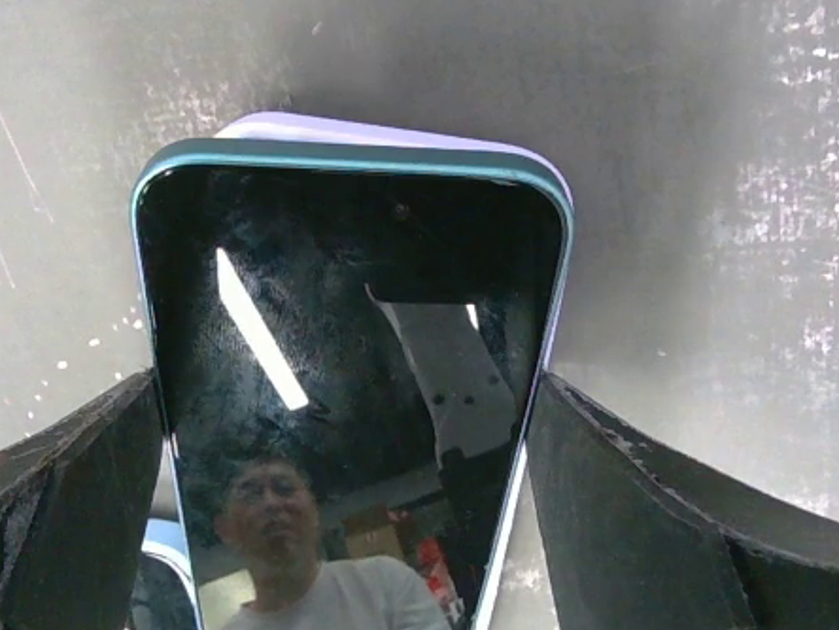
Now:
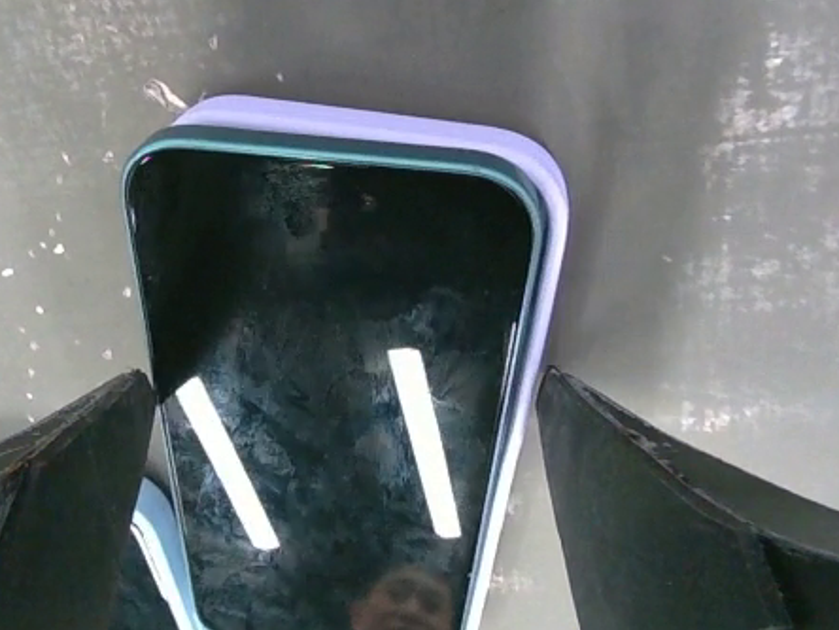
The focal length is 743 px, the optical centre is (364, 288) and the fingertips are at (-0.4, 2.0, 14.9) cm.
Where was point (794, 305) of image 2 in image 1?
[781, 400]
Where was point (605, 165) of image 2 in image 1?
[599, 270]
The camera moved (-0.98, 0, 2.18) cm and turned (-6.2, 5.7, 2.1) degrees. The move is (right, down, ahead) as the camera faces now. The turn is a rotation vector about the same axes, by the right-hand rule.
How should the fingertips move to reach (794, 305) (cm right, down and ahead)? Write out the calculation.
In image 1: (781, 400)
Lens distortion: small
Corrected for the turn = (781, 400) rotated by (6.2, -5.7, -2.1) degrees = (688, 302)
Parallax in x = 688 − 794 = -106 px
Pixels from centre = 688 − 364 = 324 px
Depth = (focal length × move right − pixels from centre × move ahead) / parallax = (743 × (-0.98) − 324 × 2.18) / (-106) = (-728.14 − 706.32) / (-106) = -1434.46 / (-106) = 13.5 cm
Right of the camera = (x − centre x) × depth / focal length = (794 − 364) × 13.5 / 743 = 7.8 cm
Down from the camera = (y − centre y) × depth / focal length = (305 − 288) × 13.5 / 743 = 0.3 cm
Offset = (right, down, depth) − fingertips = (7.8, 0.3, 13.5) − (-0.4, 2.0, 14.9) = (8.2, -1.7, -1.4) cm
Would closing now pinch that exact spot? no
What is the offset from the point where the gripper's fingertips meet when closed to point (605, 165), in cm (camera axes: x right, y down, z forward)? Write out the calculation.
In image 1: (599, 270)
Lens distortion: small
Corrected for the turn = (599, 270) rotated by (6.2, -5.7, -2.1) degrees = (519, 183)
Parallax in x = 519 − 605 = -86 px
Pixels from centre = 519 − 364 = 155 px
Depth = (focal length × move right − pixels from centre × move ahead) / parallax = (743 × (-0.98) − 155 × 2.18) / (-86) = (-728.14 − 337.9) / (-86) = -1066.04 / (-86) = 12.4 cm
Right of the camera = (x − centre x) × depth / focal length = (605 − 364) × 12.4 / 743 = 4.0 cm
Down from the camera = (y − centre y) × depth / focal length = (165 − 288) × 12.4 / 743 = -2.1 cm
Offset = (right, down, depth) − fingertips = (4.0, -2.1, 12.4) − (-0.4, 2.0, 14.9) = (4.4, -4.1, -2.5) cm
Would closing now pinch that exact spot? no
